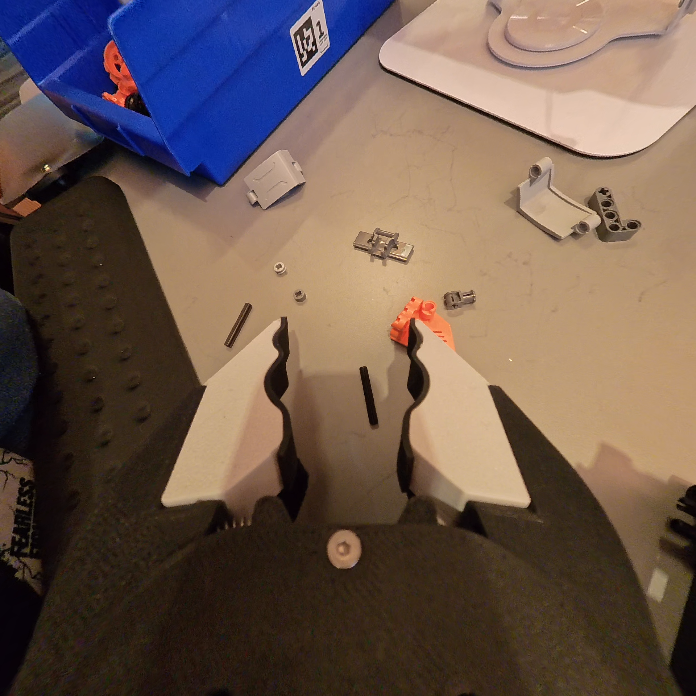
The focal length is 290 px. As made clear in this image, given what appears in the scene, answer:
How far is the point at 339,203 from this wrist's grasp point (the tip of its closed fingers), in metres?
0.107

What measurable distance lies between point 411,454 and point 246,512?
1.59 inches

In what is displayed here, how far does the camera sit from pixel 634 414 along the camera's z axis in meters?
0.130

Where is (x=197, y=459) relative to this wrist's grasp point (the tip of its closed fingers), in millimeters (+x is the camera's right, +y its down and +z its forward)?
(-36, 41, -84)

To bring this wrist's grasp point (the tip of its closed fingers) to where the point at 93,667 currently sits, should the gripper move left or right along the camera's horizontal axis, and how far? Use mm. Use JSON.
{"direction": "left", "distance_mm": 33}

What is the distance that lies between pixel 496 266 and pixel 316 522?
6.62 inches

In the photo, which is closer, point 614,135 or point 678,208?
point 678,208

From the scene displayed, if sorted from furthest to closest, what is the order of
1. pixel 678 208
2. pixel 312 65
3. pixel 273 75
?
pixel 312 65 > pixel 273 75 > pixel 678 208

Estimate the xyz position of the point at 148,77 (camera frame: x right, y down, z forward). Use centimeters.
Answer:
(-11.3, -15.4, 16.6)

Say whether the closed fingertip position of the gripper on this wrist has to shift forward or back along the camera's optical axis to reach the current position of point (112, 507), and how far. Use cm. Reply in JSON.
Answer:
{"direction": "back", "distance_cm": 9.4}

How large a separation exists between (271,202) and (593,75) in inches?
9.26

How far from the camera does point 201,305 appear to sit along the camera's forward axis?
20.4 centimetres

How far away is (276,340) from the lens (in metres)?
0.113

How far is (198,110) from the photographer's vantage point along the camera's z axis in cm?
19.6

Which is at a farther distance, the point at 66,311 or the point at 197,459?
the point at 66,311

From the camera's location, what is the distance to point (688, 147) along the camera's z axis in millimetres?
168

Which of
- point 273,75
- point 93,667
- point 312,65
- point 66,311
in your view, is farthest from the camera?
point 312,65

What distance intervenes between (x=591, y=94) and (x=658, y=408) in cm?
20.4

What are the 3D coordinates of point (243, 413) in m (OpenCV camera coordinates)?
(-0.029, 0.018, 0.080)

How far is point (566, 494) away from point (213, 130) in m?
0.281

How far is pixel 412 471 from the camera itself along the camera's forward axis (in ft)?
0.236

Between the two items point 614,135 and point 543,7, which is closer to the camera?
point 614,135

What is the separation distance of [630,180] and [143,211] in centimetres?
35.2

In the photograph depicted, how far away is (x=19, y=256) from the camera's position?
230 millimetres

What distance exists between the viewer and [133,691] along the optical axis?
36 mm

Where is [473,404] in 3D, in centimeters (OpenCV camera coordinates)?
(3.6, 1.6, 8.4)

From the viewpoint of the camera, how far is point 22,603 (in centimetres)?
13.0
